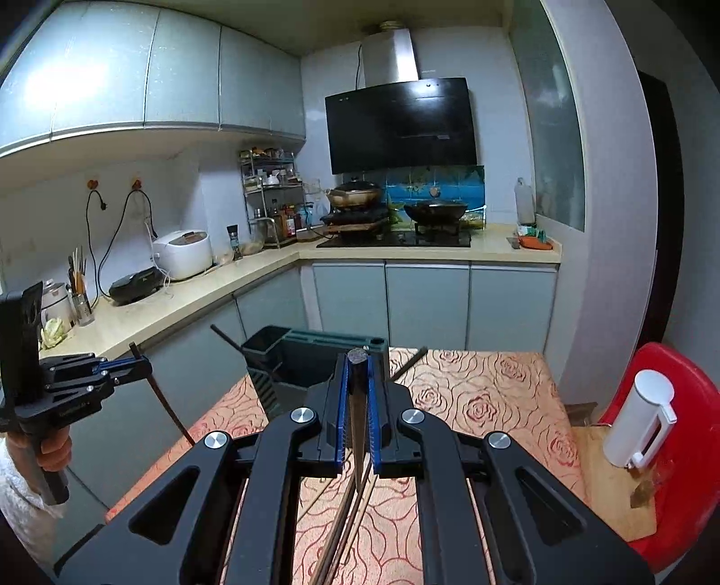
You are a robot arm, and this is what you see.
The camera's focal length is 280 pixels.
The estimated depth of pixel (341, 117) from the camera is 140.4 cm.
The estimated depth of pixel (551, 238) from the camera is 98.9 cm.
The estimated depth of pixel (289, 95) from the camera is 141.0 cm.
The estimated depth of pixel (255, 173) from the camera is 137.7 cm.
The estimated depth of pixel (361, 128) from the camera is 139.3 cm.
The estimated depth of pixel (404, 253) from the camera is 114.2 cm.
